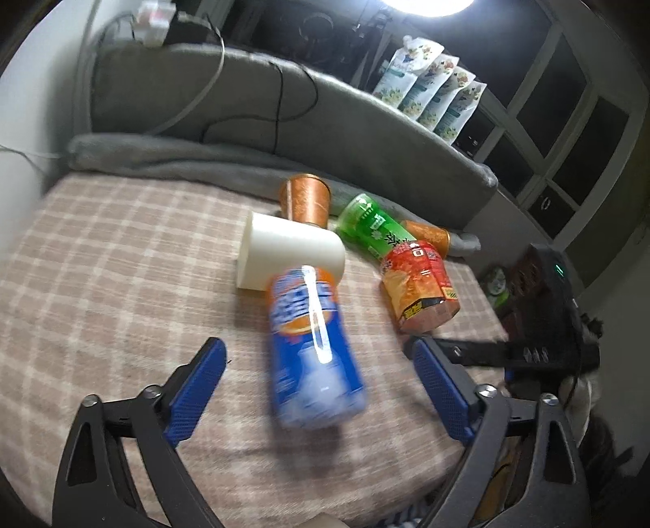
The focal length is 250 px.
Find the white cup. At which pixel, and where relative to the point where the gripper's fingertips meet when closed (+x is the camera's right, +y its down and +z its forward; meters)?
(291, 254), offset (-0.025, -0.049, 0.084)

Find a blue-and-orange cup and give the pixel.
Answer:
(313, 349)

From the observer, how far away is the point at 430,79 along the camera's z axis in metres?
0.42

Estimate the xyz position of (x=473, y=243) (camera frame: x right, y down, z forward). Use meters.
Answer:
(0.351, -0.062, 0.496)

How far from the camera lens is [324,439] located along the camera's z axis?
0.17 metres

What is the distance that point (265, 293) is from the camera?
252 millimetres

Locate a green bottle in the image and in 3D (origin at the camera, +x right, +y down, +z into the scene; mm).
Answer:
[372, 226], at (73, -62, 344)

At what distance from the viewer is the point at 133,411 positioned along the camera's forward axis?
56mm

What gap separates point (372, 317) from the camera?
0.29 m

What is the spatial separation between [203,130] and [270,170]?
13.0 centimetres

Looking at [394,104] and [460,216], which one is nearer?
[394,104]

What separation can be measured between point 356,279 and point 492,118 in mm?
1463

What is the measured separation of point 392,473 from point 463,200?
53.1 centimetres

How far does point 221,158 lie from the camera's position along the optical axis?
320 millimetres

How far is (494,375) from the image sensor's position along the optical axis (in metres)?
0.31

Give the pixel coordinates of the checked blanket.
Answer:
[102, 264]

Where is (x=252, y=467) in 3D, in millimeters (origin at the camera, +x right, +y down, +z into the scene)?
(-50, 144, 136)

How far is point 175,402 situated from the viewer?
67 mm

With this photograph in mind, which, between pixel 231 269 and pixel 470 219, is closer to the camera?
pixel 231 269

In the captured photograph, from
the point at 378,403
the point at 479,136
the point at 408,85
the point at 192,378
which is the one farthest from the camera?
the point at 479,136

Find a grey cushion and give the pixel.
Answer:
(203, 98)

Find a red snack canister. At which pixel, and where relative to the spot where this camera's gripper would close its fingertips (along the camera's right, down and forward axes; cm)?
(421, 284), offset (11.2, -1.9, 13.3)

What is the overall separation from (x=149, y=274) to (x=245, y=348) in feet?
0.39
